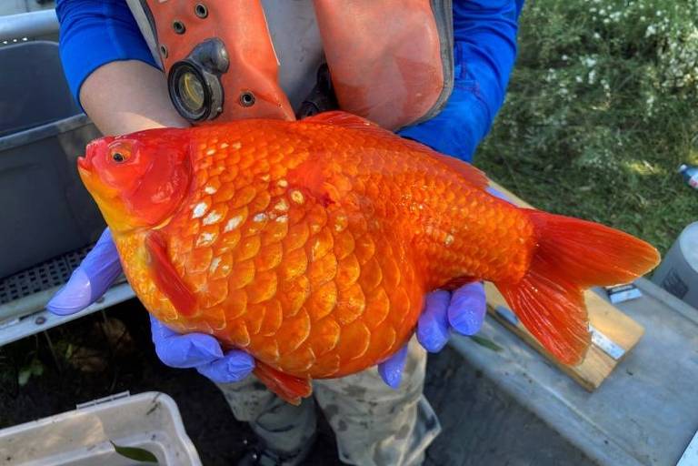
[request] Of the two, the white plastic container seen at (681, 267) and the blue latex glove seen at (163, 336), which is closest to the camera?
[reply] the blue latex glove
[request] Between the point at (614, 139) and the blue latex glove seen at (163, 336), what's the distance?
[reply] ~0.995 m
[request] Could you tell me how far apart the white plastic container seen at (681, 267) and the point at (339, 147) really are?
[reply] ~0.635 m
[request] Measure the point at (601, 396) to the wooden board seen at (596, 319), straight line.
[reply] ~0.089 m
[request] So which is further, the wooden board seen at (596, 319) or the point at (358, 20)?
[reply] the wooden board seen at (596, 319)
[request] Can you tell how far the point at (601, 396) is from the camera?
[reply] ~0.995 m
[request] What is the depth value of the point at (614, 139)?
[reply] ~1.503 m
